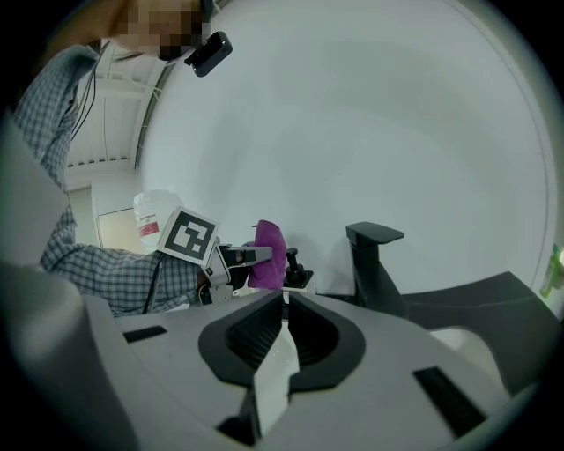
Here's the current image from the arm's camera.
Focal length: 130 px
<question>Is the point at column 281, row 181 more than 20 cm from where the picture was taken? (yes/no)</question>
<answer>Yes.</answer>
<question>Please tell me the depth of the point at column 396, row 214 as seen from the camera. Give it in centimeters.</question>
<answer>20.6 cm.</answer>
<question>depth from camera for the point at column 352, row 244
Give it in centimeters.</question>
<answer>21.4 cm.</answer>
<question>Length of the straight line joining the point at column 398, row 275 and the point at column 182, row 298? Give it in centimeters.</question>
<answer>39.1 cm.</answer>
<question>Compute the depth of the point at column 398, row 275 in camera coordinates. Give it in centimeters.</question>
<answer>22.1 cm.</answer>
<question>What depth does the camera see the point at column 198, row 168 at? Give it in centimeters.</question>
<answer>49.5 cm.</answer>
